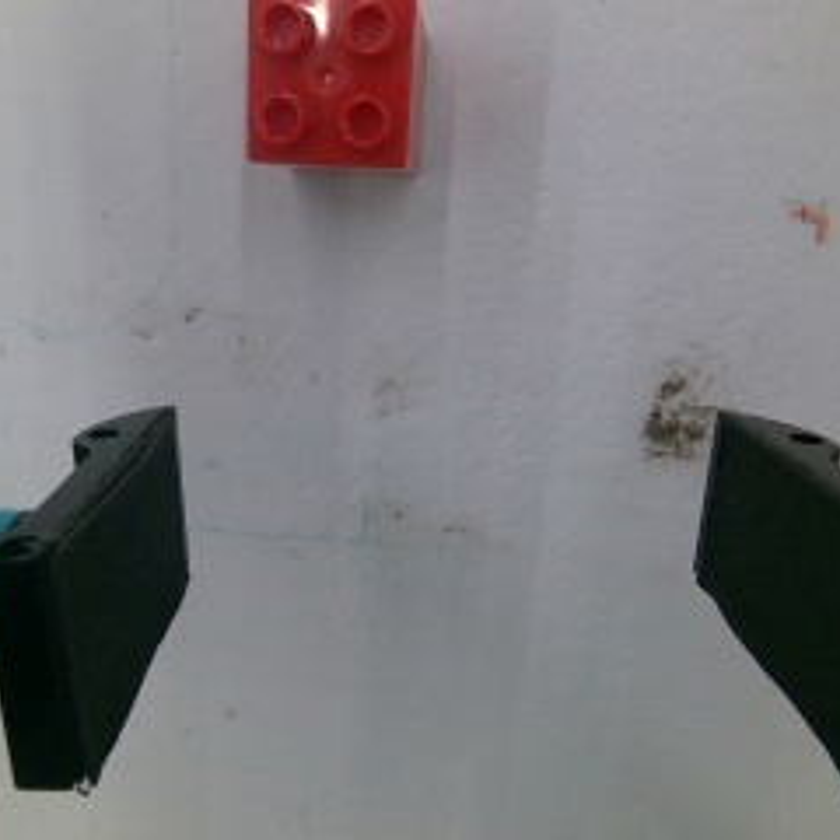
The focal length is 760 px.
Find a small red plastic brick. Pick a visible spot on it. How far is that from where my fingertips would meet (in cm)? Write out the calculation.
Where the fingertips would meet: pixel (432, 470), depth: about 11.4 cm
Small red plastic brick: pixel (334, 85), depth: about 14.1 cm
Forward = object depth - fingertip depth = 14.1 - 11.4 = 2.7 cm
Right of the fingertips: about -1.6 cm
Down from the fingertips: about -7.0 cm
Distance = sqrt(forward^2 + right^2 + down^2) = sqrt(2.7^2 + (-1.6)^2 + (-7.0)^2) = 7.7 cm
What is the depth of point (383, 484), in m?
0.20
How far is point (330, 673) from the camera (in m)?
0.22
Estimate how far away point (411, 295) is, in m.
0.19
